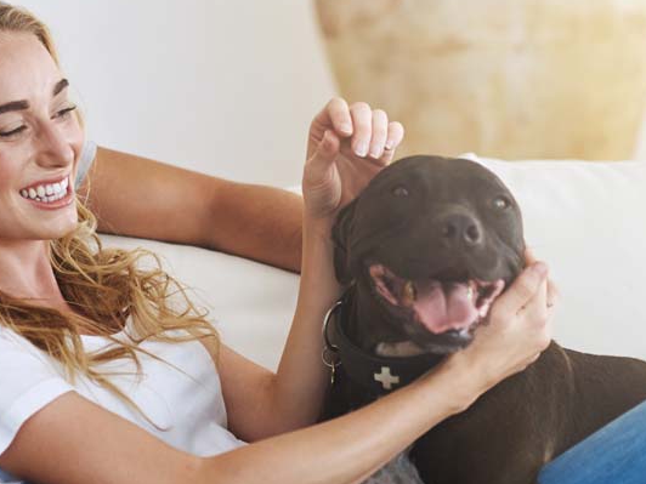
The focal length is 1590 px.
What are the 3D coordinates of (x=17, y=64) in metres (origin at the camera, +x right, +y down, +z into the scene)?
(-0.32, -0.18, 1.62)

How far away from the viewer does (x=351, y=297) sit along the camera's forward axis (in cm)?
165

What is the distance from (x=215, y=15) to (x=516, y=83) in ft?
3.56

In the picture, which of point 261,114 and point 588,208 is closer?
point 588,208

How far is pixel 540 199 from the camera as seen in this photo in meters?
2.05

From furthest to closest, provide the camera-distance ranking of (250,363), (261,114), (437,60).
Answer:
(261,114)
(437,60)
(250,363)

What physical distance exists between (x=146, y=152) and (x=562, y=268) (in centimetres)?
301

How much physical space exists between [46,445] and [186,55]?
11.6 ft

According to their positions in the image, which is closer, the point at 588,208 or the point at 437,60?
the point at 588,208

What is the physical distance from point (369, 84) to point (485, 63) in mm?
311

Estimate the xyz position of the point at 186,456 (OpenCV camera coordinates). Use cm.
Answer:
(-12, 19, 144)

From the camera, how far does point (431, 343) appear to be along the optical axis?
5.04 feet

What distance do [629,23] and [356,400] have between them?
2.84m

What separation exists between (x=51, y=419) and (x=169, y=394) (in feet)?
0.80

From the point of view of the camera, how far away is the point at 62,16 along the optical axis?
4.75 m

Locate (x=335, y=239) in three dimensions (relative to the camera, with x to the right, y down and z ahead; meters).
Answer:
(0.01, 0.00, 1.69)

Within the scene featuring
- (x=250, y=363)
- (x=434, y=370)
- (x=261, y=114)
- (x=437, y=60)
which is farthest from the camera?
(x=261, y=114)

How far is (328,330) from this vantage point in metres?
1.67

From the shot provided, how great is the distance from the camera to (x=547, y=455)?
163 centimetres

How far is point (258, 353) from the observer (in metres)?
1.95

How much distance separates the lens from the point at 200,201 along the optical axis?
202 centimetres

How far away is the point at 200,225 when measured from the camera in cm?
202

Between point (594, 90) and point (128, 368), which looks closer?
point (128, 368)
